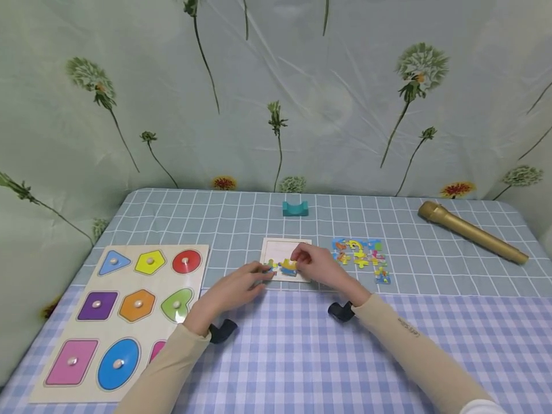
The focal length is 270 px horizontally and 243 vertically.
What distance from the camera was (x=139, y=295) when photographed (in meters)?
0.531

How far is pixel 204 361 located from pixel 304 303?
0.201m

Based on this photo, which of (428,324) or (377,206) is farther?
(377,206)

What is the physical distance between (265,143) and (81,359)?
0.552 metres

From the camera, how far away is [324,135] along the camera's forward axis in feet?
1.978

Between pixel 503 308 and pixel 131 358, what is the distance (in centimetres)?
67.5

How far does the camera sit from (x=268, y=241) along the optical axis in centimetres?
61.5

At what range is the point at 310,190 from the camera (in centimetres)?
72.8

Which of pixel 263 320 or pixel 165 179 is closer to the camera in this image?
pixel 263 320

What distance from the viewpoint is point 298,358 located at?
17.89 inches

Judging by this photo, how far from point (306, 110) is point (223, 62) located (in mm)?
180

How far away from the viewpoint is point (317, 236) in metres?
0.616

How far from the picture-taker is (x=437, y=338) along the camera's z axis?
0.458 meters

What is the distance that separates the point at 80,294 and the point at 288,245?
421 millimetres

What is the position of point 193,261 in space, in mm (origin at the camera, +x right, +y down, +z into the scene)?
(-174, 127, 580)

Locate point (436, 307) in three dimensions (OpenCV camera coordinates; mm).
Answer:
(309, 213, 498)

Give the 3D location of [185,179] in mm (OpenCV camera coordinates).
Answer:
(-248, -83, 759)

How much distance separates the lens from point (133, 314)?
51.1 cm

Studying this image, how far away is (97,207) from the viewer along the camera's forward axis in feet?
2.195

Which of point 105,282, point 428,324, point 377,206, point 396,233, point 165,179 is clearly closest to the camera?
point 428,324

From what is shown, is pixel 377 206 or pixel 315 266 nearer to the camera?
pixel 315 266

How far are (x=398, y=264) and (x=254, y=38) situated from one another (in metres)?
0.545

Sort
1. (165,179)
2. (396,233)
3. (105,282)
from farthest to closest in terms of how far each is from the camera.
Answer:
(165,179), (396,233), (105,282)
